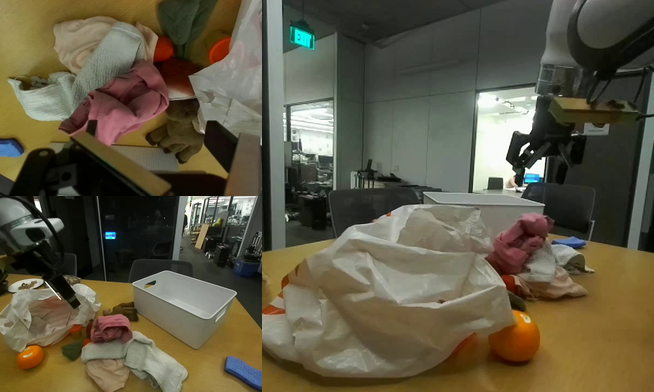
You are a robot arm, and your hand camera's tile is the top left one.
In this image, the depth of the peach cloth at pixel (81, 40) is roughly three hundred thirty millimetres.
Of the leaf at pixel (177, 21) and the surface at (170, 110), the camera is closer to the leaf at pixel (177, 21).
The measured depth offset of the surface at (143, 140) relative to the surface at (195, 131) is one hundred two millimetres.
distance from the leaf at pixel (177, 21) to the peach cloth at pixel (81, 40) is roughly one hundred sixty millimetres
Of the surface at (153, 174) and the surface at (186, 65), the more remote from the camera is the surface at (186, 65).
